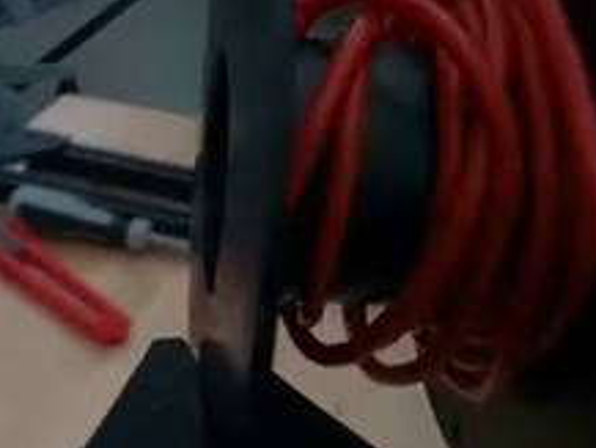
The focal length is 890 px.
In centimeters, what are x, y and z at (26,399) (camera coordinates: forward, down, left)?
(46.6, 9.6, 14.8)

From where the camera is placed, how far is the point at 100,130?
28.07 inches

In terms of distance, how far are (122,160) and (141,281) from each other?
12.7cm

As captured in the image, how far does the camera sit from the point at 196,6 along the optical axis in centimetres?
319.4

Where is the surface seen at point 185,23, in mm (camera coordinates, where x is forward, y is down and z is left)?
(3064, -693, 396)

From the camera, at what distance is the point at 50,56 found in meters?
2.76

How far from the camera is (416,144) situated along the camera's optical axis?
4.27 inches

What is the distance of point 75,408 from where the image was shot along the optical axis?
18.34 inches

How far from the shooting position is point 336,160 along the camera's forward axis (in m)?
0.10

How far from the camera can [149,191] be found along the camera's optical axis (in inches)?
24.84

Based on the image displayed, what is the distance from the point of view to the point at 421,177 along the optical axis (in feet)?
0.35

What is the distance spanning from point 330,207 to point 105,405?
15.63 inches

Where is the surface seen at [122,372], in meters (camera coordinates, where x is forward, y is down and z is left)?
(0.492, 0.084, 0.100)

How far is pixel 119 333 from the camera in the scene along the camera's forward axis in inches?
19.93

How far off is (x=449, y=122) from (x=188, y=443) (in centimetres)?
5.1
